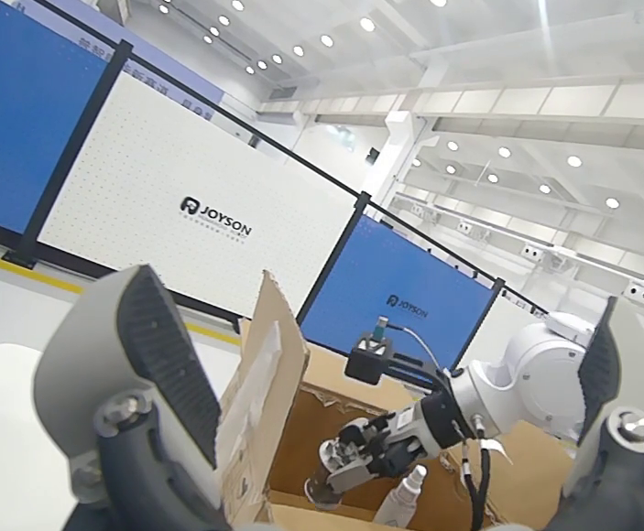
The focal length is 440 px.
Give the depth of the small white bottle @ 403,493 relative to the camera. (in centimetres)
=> About 51.2 cm.
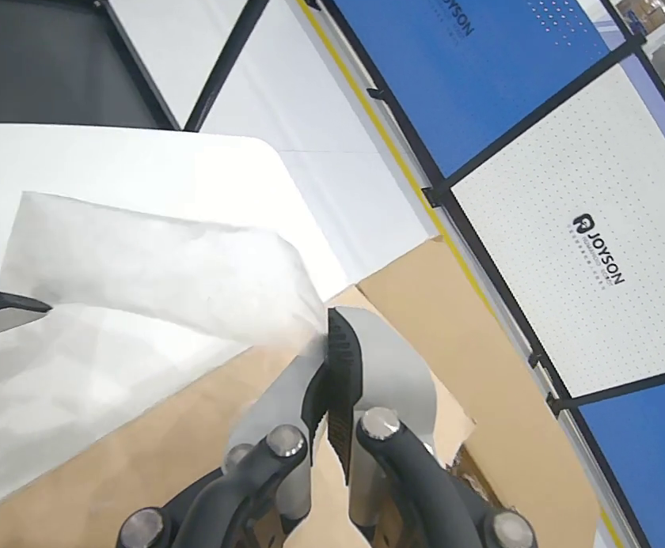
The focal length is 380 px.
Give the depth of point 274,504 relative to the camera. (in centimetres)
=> About 7.6 cm.
